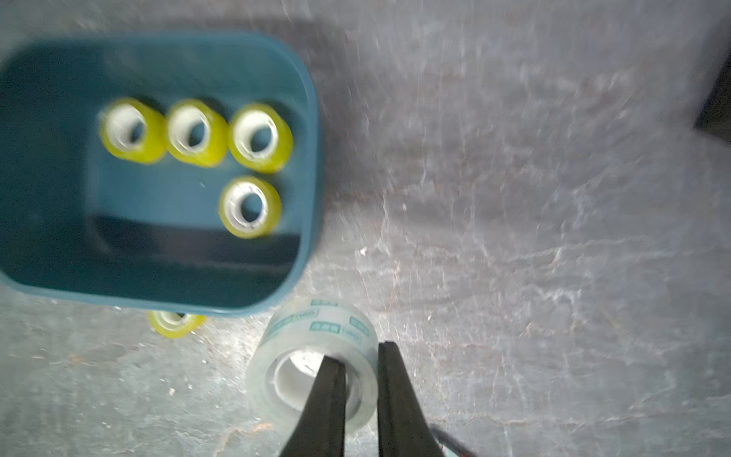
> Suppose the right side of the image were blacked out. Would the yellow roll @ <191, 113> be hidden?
No
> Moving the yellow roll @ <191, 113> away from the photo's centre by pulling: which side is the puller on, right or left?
Left
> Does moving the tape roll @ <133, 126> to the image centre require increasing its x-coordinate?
Yes
